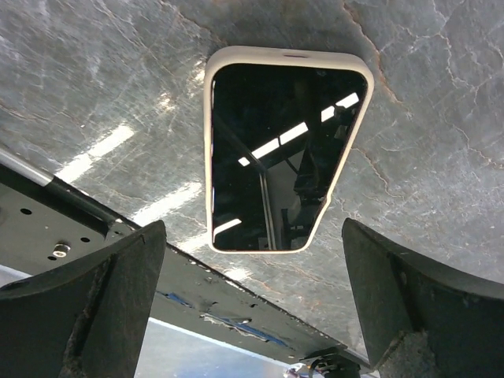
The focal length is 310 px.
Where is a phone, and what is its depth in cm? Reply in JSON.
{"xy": [284, 109], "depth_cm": 14.2}
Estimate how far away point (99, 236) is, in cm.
21.1
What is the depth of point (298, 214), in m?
0.202
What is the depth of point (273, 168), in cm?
17.0
